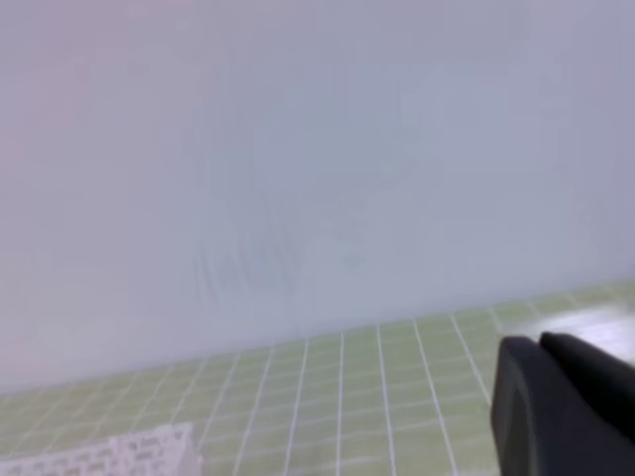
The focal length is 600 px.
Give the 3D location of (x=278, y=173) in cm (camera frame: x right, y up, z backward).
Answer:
(-3.6, 10.2, -75.5)

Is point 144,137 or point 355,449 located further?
point 144,137

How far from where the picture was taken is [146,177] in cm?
76.9

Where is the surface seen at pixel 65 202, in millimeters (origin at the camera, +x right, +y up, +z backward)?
(-314, 67, -790)

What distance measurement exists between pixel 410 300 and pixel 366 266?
7.6 cm

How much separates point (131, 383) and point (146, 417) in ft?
0.403

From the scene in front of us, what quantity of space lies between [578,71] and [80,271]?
670 mm

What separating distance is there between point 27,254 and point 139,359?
0.678 feet

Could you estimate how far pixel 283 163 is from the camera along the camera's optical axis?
2.464 ft

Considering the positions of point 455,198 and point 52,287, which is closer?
point 455,198

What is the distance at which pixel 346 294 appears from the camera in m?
0.804

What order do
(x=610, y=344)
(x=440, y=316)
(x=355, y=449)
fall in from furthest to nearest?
(x=440, y=316)
(x=610, y=344)
(x=355, y=449)

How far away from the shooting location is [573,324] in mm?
680

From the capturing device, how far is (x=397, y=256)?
2.565 ft

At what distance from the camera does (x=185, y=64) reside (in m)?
0.721

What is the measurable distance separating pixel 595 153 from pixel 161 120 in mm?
528

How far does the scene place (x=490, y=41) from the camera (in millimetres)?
693

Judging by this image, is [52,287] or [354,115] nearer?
[354,115]

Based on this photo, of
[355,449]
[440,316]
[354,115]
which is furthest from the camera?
[440,316]

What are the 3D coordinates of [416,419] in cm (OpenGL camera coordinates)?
(10.1, -15.3, -55.9)

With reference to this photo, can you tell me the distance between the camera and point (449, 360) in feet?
2.164

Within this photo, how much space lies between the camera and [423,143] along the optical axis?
28.90 inches

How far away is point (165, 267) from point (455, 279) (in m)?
0.385
